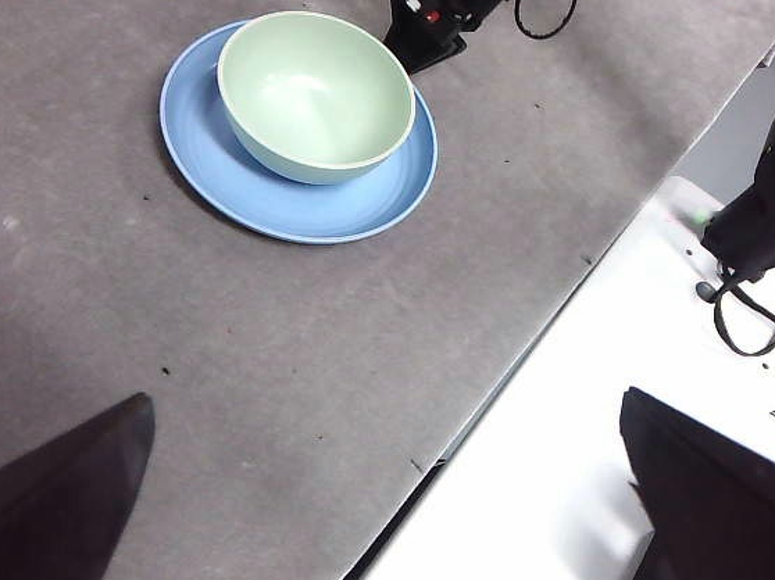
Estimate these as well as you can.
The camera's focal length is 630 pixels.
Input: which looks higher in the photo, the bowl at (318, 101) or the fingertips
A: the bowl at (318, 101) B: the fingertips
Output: A
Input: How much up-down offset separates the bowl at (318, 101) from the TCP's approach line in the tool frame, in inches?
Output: 0.4 in up
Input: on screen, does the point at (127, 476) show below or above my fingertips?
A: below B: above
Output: A
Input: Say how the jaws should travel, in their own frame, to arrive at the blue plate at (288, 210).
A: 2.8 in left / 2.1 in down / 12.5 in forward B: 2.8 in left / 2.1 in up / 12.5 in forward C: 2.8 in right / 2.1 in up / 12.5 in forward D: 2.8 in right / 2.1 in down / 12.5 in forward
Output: A
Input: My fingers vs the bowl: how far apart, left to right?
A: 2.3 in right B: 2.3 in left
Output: B
